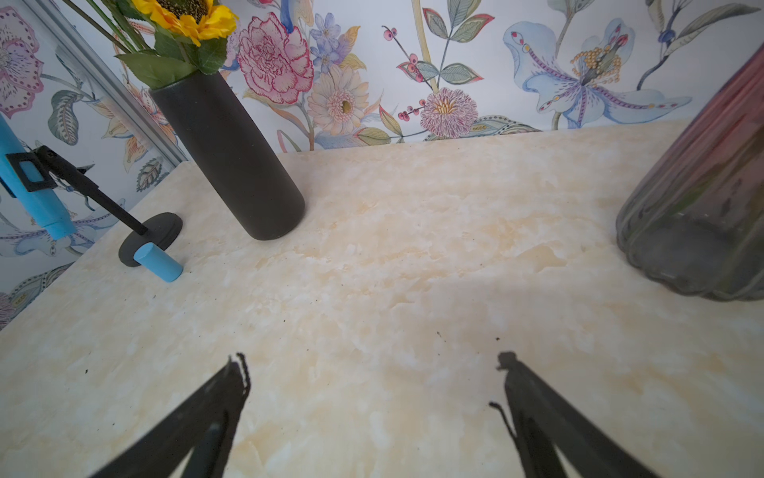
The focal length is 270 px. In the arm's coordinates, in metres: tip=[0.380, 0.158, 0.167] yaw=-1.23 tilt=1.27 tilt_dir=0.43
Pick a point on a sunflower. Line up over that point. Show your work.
Sunflower: pixel (194, 18)
Spot straight below the gripper: (430, 453)
Gap right in the picture ~ -0.135 m
Gap up in the picture ~ 0.254 m
Picture right, in the arm's axes = (cos(yaw), sin(yaw)) = (cos(-1.23), sin(-1.23)) = (0.334, -0.942)
Picture up, in the arm's axes = (-sin(yaw), cos(yaw)) = (0.942, 0.334)
Move = gap right * picture right + gap up * picture up = -0.135 * (0.334, -0.942) + 0.254 * (0.942, 0.334) = (0.194, 0.212) m
Target = tip + move = (0.380, 0.158) + (0.194, 0.212) = (0.574, 0.370) m
Distance to move = sqrt(0.194**2 + 0.212**2) = 0.287 m
Lined up already (within 0.02 m)? 0.287 >= 0.02, so no
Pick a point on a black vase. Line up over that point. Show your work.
Black vase: pixel (216, 128)
Spot straight below the gripper: (430, 453)
Gap right in the picture ~ -0.174 m
Gap up in the picture ~ 0.246 m
Picture right, in the arm's axes = (cos(yaw), sin(yaw)) = (cos(-1.23), sin(-1.23)) = (0.334, -0.942)
Picture up, in the arm's axes = (-sin(yaw), cos(yaw)) = (0.942, 0.334)
Move = gap right * picture right + gap up * picture up = -0.174 * (0.334, -0.942) + 0.246 * (0.942, 0.334) = (0.174, 0.246) m
Target = tip + move = (0.380, 0.158) + (0.174, 0.246) = (0.554, 0.404) m
Distance to move = sqrt(0.174**2 + 0.246**2) = 0.301 m
Lined up already (within 0.02 m)? 0.301 >= 0.02, so no
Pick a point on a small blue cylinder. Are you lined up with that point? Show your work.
Small blue cylinder: pixel (149, 256)
Spot straight below the gripper: (430, 453)
Gap right in the picture ~ -0.359 m
Gap up in the picture ~ 0.211 m
Picture right, in the arm's axes = (cos(yaw), sin(yaw)) = (cos(-1.23), sin(-1.23)) = (0.334, -0.942)
Picture up, in the arm's axes = (-sin(yaw), cos(yaw)) = (0.942, 0.334)
Move = gap right * picture right + gap up * picture up = -0.359 * (0.334, -0.942) + 0.211 * (0.942, 0.334) = (0.079, 0.409) m
Target = tip + move = (0.380, 0.158) + (0.079, 0.409) = (0.459, 0.567) m
Distance to move = sqrt(0.079**2 + 0.409**2) = 0.417 m
Lined up (within 0.02 m)? 0.417 >= 0.02, so no
